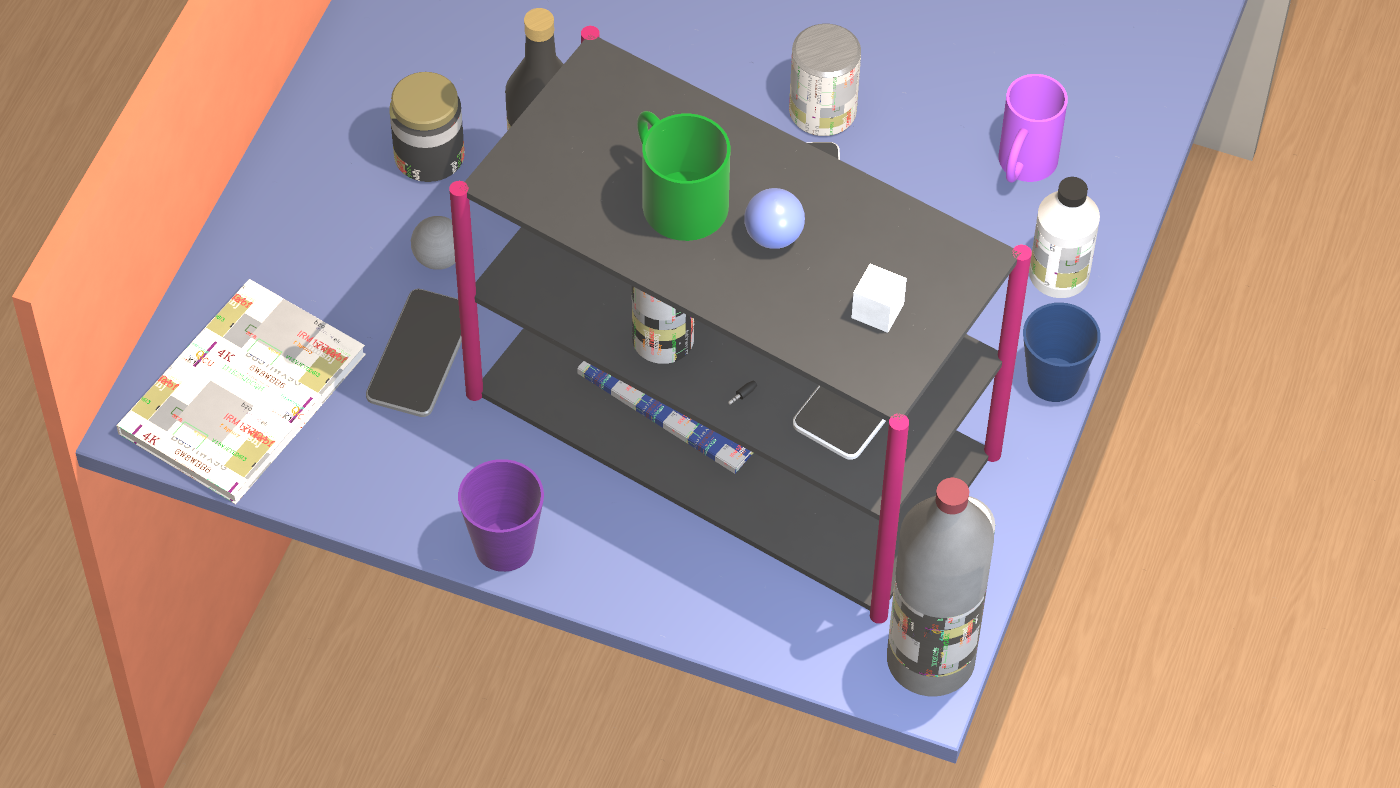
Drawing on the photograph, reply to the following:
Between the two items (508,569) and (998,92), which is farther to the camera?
(998,92)

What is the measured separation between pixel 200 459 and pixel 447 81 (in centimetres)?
49.2

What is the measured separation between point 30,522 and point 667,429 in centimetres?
116.8

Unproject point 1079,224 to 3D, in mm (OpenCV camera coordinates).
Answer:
(391, -175, 3675)

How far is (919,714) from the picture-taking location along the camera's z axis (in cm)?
349.2

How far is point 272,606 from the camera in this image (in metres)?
4.43

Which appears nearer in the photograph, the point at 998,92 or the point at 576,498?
the point at 576,498

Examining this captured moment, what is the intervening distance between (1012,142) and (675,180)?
24.86 inches

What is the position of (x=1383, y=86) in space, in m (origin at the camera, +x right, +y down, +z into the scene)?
(0.938, -0.422, 4.897)

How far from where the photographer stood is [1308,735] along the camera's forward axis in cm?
434.2

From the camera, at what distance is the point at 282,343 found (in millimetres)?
3705

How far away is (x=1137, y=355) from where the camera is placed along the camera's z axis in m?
4.65

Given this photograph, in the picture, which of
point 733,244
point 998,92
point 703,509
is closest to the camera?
point 733,244

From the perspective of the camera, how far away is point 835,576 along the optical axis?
11.701 ft

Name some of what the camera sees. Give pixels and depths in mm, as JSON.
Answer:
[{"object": "cup", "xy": [502, 512], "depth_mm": 3593}, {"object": "phone", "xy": [417, 354], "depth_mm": 3710}]

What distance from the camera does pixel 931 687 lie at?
3.49 m

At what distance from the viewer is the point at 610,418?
3.67 metres

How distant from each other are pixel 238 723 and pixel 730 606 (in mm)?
996
